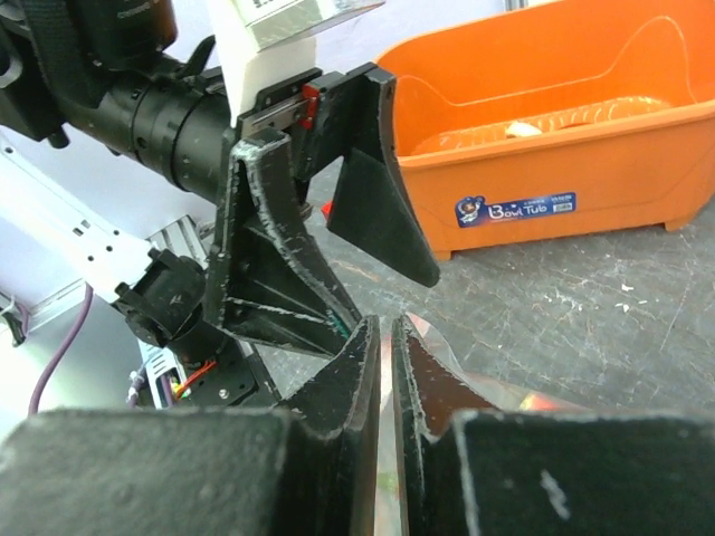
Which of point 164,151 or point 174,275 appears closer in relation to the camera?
point 164,151

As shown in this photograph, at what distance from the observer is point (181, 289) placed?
0.51m

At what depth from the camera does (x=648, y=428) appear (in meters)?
0.03

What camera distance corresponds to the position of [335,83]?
223mm

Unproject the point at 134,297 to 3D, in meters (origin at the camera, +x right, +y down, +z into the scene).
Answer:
(-0.216, 0.029, 0.485)

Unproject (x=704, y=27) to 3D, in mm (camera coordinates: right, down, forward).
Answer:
(365, -254, 480)

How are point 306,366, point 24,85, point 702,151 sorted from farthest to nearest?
point 306,366 > point 702,151 > point 24,85

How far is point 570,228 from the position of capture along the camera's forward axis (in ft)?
1.62

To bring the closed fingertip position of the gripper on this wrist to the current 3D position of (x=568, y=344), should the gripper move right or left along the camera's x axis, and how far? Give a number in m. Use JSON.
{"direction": "right", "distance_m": 0.195}

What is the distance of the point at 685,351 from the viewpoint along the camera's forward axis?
1.343 ft

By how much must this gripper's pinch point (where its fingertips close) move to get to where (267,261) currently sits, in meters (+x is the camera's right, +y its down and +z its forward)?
(-0.048, -0.020, 0.064)

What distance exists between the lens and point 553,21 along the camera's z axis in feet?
1.89

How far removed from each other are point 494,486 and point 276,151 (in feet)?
0.52

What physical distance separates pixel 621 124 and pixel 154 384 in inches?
22.65

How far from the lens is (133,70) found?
0.23 meters

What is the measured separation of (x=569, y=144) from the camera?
1.335 ft

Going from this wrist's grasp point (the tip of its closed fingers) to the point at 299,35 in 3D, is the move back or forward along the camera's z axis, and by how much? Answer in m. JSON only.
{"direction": "forward", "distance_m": 0.031}

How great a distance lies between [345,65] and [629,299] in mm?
596

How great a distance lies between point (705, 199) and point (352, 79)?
420 mm

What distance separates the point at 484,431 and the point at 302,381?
0.52 metres

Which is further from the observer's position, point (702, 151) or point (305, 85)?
point (702, 151)

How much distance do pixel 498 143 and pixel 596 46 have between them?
0.30m

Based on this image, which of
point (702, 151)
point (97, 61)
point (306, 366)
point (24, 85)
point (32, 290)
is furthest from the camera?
point (32, 290)

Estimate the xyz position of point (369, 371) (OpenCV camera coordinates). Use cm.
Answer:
(0.3, 2.1, 10.0)

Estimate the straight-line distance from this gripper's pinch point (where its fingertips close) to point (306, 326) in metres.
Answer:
0.08

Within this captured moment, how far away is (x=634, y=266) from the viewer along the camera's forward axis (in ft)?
1.58

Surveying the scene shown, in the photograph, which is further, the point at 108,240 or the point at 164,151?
the point at 108,240
